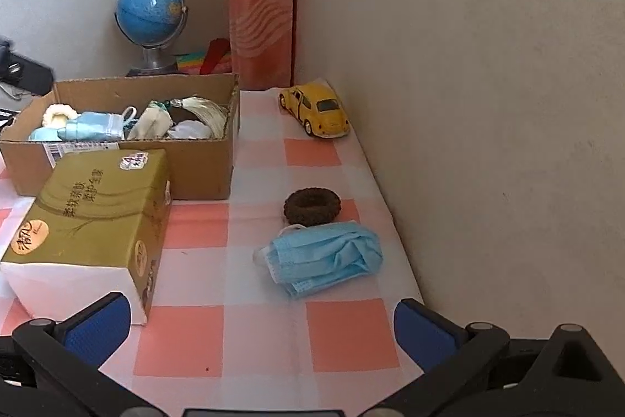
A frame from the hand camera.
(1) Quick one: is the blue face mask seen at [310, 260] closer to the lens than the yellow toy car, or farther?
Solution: closer
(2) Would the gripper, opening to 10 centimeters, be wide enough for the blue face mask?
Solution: yep
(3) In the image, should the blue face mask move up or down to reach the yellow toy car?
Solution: up
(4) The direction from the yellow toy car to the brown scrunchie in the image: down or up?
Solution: down
